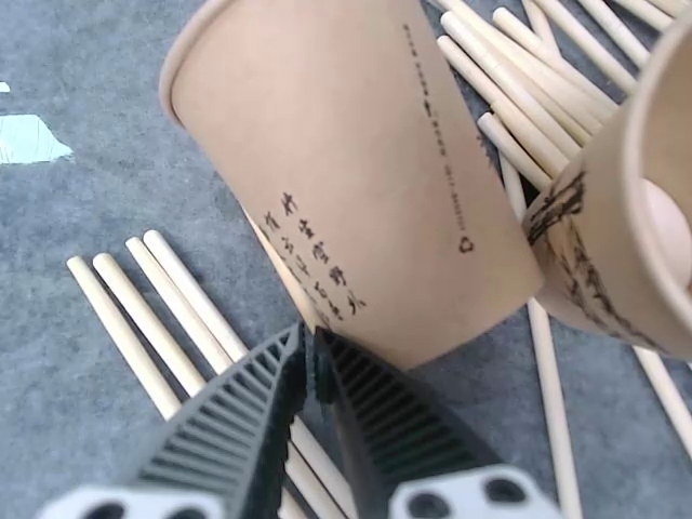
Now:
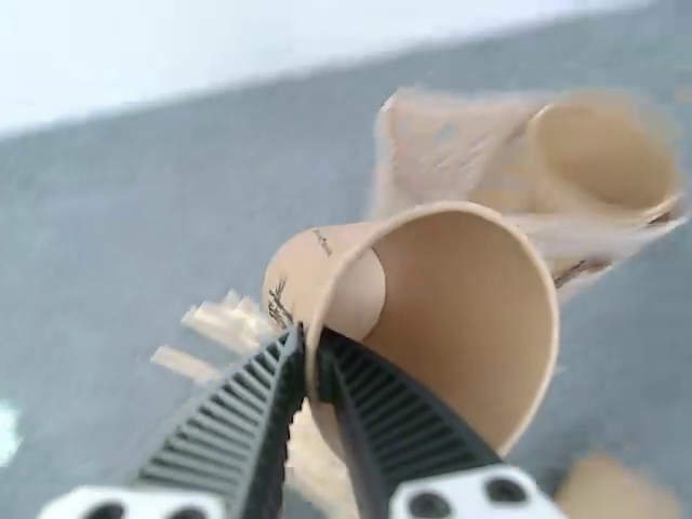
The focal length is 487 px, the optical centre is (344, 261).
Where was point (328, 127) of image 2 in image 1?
out of view
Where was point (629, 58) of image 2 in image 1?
out of view
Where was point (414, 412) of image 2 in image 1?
on the gripper
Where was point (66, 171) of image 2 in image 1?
out of view
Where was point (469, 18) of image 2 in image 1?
out of view
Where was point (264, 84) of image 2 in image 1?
out of view
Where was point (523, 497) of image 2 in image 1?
on the gripper
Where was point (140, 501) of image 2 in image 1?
on the gripper
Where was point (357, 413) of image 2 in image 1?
on the gripper
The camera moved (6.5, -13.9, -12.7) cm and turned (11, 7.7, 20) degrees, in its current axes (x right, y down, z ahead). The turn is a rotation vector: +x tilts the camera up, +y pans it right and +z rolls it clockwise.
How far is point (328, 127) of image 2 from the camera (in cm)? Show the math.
In image 1: out of view, so can't triangulate
Depth by eye ≈ 44.2 cm
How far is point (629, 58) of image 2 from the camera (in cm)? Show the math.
In image 1: out of view, so can't triangulate
Depth by eye ≈ 51.8 cm
